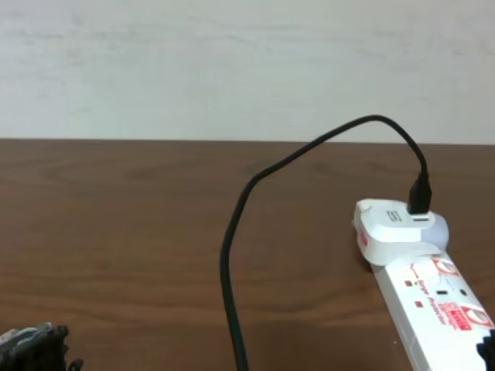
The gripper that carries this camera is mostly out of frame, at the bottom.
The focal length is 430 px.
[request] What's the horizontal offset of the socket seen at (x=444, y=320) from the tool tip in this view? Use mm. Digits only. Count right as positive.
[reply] 123
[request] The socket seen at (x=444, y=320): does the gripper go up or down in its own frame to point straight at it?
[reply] down
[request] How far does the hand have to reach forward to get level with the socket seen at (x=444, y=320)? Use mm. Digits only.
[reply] 166
